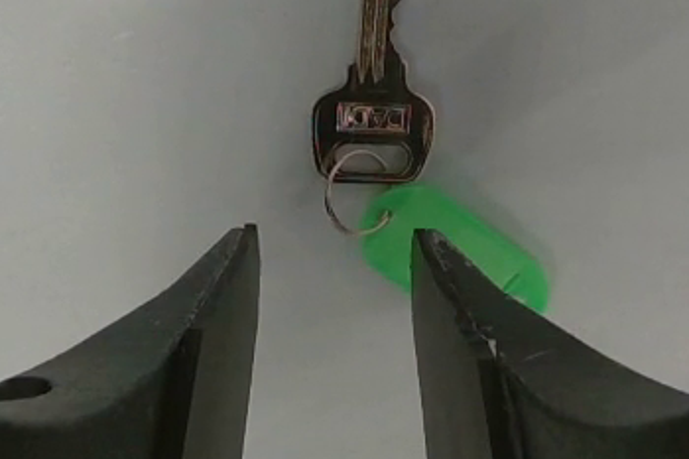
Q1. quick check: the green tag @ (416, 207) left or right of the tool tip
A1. right

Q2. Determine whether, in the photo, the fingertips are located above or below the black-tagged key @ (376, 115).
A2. below

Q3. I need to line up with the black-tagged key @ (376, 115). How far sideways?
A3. 0.009 m to the right

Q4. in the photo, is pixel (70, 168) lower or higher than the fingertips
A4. higher

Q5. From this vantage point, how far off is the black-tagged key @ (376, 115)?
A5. 0.154 m

